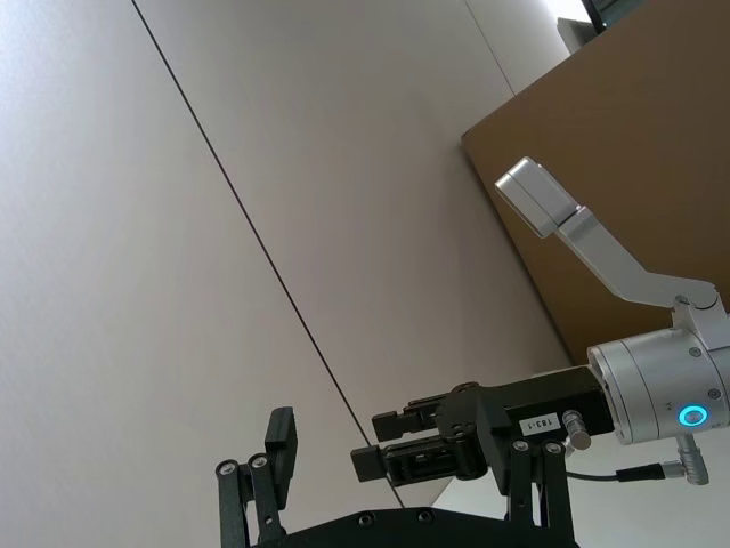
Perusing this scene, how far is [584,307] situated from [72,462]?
0.91 m

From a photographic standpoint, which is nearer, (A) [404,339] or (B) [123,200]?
(B) [123,200]

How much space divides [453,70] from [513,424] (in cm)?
102.6

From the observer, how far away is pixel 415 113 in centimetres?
93.6

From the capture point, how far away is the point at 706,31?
665 millimetres

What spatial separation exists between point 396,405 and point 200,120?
0.49 metres

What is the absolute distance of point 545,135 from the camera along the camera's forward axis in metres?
0.87

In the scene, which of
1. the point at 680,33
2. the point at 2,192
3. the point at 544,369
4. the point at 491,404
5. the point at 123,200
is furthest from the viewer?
the point at 544,369

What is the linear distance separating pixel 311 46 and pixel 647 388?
2.489 ft

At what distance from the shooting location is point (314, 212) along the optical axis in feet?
2.23

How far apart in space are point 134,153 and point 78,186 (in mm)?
78

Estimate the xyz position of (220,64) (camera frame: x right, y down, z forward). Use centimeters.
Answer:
(-21.2, -29.4, 64.9)

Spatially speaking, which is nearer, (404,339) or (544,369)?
(404,339)

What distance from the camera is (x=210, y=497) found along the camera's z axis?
1.538ft

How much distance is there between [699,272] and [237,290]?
30.62 inches

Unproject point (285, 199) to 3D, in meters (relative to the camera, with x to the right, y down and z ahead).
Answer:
(-0.118, -0.099, 0.654)

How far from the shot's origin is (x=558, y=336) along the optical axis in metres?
1.02

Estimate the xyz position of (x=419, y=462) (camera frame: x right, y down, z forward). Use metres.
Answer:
(0.030, 0.111, 0.255)

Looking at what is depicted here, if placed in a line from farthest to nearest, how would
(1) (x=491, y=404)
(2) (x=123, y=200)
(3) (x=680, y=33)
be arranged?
1. (3) (x=680, y=33)
2. (2) (x=123, y=200)
3. (1) (x=491, y=404)

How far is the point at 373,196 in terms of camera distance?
2.545ft

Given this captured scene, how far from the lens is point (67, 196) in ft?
1.55

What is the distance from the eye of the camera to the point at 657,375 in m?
0.23

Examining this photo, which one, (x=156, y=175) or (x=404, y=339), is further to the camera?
(x=404, y=339)
